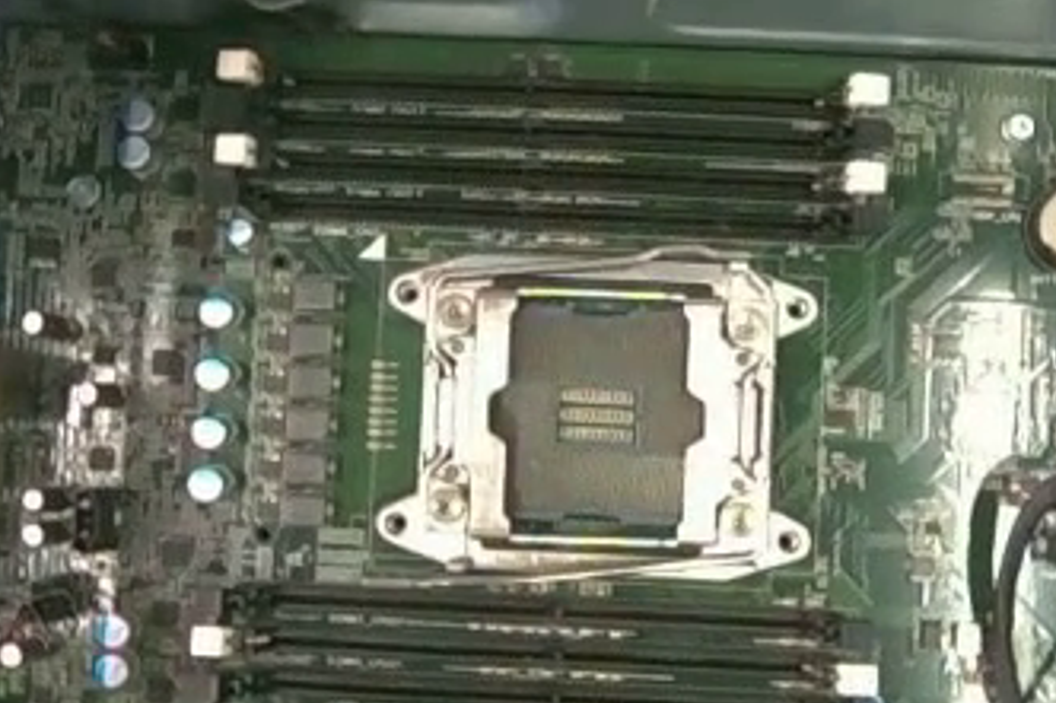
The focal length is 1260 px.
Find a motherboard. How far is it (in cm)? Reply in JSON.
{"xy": [472, 440], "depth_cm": 29.9}
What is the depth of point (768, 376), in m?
0.301
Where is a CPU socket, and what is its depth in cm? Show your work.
Location: (593, 389)
Opposite edges: (424, 411), (770, 421)
Span in pixels = sqrt((770 - 424)^2 + (421 - 411)^2) = 346 px
Actual span ≈ 8.3 cm
Depth = focal length * actual span / span in pixels = 1260 * 8.3 / 346 = 30.2 cm
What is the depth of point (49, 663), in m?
0.306
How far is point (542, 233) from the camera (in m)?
0.307
